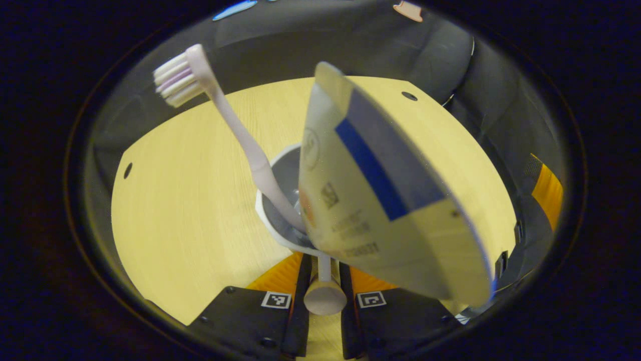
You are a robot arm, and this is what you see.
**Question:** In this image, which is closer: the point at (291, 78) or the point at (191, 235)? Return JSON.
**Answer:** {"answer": "point at (191, 235)"}

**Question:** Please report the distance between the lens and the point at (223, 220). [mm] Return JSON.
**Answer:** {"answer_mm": 188}

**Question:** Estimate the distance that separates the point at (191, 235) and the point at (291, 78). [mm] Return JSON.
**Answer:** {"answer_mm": 487}

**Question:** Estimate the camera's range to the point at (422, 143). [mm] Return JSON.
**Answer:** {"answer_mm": 283}

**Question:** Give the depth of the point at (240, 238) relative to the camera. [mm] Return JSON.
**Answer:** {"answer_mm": 179}

